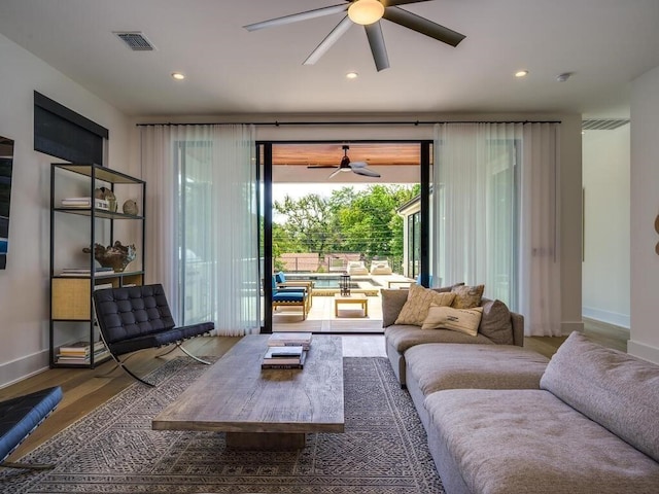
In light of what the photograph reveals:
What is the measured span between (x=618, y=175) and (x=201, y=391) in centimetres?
647

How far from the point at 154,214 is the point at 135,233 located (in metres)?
0.37

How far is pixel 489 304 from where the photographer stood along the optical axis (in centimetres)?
302

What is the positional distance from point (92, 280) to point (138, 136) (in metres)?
2.22

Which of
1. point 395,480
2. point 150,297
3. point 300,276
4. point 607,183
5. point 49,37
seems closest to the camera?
point 395,480

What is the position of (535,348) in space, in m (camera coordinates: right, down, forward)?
(2.30, 1.13, 3.99)

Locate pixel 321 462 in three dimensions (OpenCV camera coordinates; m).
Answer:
(-0.04, 1.14, 1.89)

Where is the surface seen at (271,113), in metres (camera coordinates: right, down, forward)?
(-0.76, -1.74, 4.67)

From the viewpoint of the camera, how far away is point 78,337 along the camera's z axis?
3826 mm

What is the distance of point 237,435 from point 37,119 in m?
3.39

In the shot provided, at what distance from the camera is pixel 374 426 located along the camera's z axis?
2258 mm

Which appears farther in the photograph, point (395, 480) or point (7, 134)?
point (7, 134)

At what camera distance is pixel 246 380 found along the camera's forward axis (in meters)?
2.06

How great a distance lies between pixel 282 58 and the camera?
329cm

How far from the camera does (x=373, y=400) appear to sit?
2.64 m

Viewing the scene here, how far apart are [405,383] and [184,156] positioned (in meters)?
3.84

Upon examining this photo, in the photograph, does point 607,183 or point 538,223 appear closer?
point 538,223

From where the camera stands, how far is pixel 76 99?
380cm

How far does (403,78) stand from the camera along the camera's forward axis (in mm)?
3689

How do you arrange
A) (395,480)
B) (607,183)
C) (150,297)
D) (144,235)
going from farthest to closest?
1. (607,183)
2. (144,235)
3. (150,297)
4. (395,480)

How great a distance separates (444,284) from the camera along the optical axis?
462cm

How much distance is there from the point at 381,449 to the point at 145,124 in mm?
4680

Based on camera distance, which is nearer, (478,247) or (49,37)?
(49,37)
